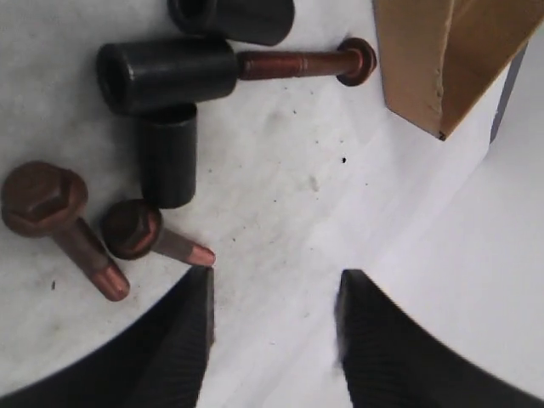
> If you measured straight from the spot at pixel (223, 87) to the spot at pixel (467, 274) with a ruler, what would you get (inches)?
Approx. 24.8 inches.
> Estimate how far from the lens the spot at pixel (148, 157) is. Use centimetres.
Approx. 12.5 centimetres.
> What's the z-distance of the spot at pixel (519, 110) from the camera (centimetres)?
Approx. 70.8 centimetres.
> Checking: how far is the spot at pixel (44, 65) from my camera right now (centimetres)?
Approx. 10.0 centimetres.
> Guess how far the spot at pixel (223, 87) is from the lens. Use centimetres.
Approx. 12.1 centimetres.
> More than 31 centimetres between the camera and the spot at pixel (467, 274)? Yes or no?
Yes.
